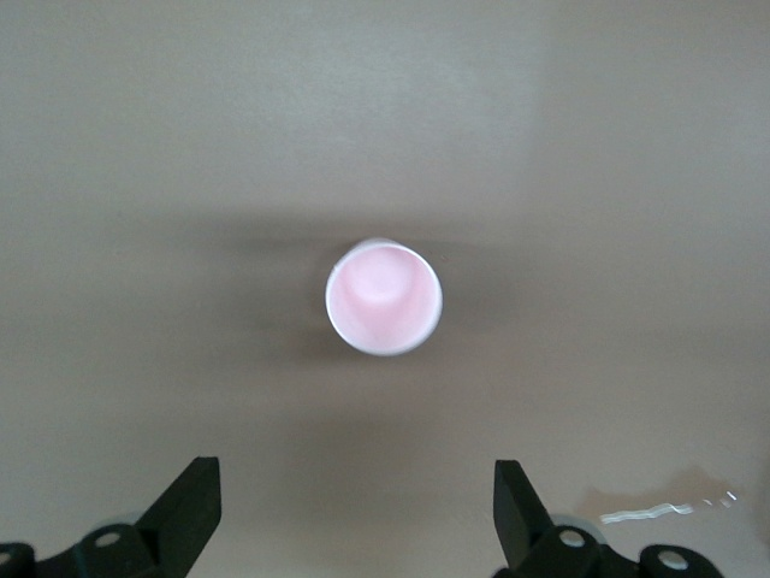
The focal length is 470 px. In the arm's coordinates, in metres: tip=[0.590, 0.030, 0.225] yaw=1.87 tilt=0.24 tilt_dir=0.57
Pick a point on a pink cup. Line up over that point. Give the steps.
Pink cup: at (383, 289)
Going straight down, the gripper lands at: (357, 289)
Offset right in the image ≈ 0.021 m
Offset up in the image ≈ -0.004 m
Image right, in the arm's axes = (cos(yaw), sin(yaw)) = (cos(1.87), sin(1.87)) = (-0.295, 0.956)
Image up, in the arm's axes = (-sin(yaw), cos(yaw)) = (-0.956, -0.295)
Move = offset right · image right + offset up · image up = 0.021 · (-0.295, 0.956) + (-0.004) · (-0.956, -0.295) = (-0.002, 0.021) m
Target = tip + move = (0.590, 0.030) + (-0.002, 0.021) = (0.588, 0.051) m
Length of the move = √((-0.002)² + 0.021²) = 0.021 m
Already lined up (within 0.02 m)? 0.021 ≥ 0.02, so no
